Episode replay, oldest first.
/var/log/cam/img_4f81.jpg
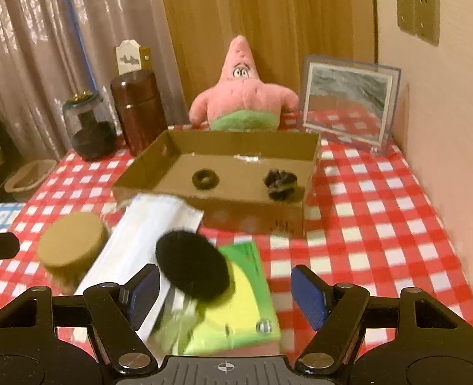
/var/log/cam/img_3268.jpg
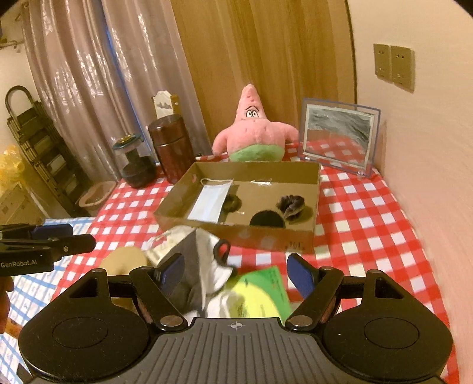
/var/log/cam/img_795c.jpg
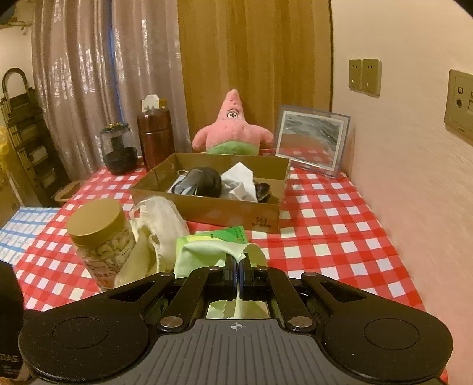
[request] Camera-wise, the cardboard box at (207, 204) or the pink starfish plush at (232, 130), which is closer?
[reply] cardboard box
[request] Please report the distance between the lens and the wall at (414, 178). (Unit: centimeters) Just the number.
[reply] 28.8
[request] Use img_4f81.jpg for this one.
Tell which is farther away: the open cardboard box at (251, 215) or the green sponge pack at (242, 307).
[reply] open cardboard box
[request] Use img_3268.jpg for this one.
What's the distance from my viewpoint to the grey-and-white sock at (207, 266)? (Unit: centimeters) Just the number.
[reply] 27.3
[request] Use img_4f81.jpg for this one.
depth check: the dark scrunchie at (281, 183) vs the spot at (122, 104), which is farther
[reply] spot at (122, 104)
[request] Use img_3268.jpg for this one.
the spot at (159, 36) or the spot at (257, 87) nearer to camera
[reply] spot at (257, 87)
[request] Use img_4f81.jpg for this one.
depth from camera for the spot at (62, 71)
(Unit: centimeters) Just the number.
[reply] 155.9
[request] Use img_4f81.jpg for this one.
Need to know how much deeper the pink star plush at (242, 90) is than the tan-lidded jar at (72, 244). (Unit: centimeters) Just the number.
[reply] 31.1
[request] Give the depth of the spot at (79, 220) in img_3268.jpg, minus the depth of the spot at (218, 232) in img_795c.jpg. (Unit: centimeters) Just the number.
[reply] 83.7
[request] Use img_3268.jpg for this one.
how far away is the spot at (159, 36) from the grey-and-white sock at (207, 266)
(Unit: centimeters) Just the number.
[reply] 155.9
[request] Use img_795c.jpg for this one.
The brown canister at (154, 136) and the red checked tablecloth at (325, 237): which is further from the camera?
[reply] brown canister
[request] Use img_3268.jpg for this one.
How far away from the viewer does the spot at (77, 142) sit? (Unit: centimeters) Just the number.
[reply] 170.4
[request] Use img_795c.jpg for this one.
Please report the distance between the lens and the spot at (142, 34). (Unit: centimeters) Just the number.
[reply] 113.3
